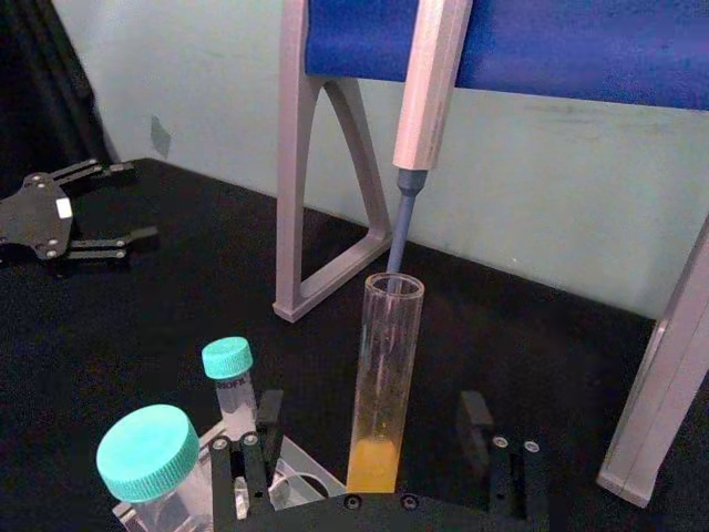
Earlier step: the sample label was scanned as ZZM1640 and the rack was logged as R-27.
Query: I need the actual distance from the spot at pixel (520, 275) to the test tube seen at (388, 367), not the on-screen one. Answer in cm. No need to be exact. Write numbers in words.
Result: Thirty-four centimetres
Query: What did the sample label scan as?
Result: ZZM1640
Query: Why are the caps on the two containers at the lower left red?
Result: They aren't red; they're turquoise.
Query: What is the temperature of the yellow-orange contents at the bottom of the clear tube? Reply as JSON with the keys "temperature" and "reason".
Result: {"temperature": null, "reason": "A photo can't show how warm or cold the contents are."}
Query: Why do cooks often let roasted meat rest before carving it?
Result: Resting helps the meat keep more of its juices when it is cut.
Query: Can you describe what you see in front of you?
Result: A pipette-like tool points down into an open clear tube with some yellow-orange material in it, on a black surface with two turquoise-capped containers, a grey stand and black gripper parts nearby.
